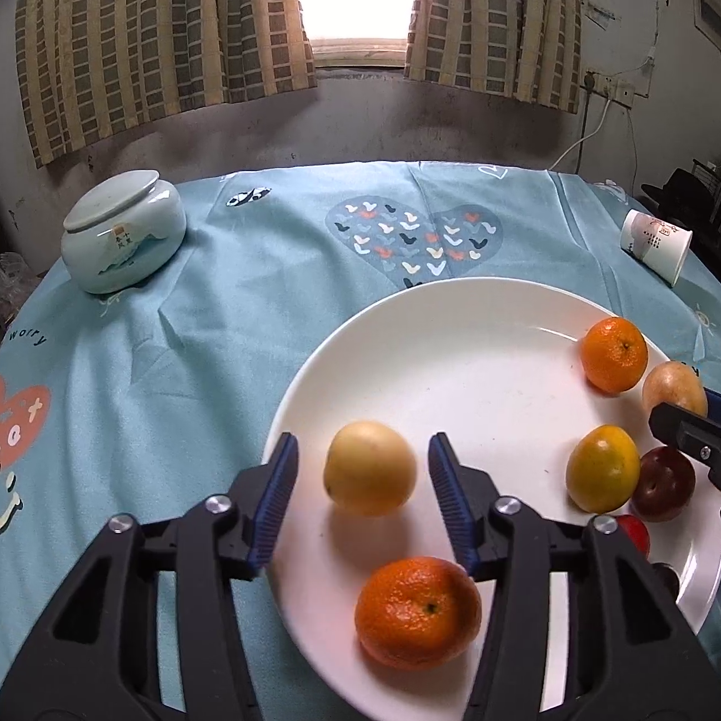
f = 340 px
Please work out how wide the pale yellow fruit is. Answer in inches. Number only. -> 1.4
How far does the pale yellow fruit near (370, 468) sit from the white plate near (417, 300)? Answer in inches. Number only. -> 4.5
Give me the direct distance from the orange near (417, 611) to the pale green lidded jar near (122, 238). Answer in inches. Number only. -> 12.3
